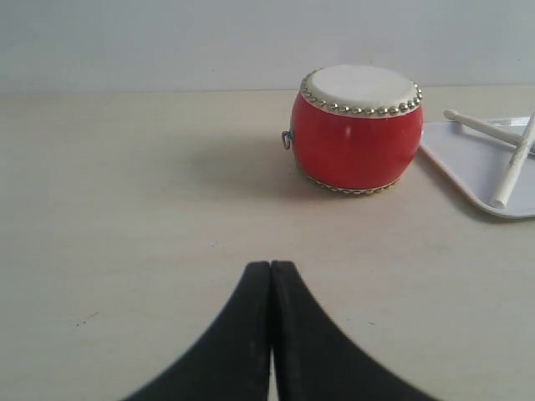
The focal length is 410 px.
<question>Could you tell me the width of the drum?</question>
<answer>Approximately 0.13 meters</answer>
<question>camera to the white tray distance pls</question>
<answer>Approximately 0.50 meters</answer>
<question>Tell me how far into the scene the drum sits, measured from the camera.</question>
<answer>Approximately 0.39 meters</answer>
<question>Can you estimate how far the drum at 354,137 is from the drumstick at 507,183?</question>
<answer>Approximately 0.18 meters</answer>
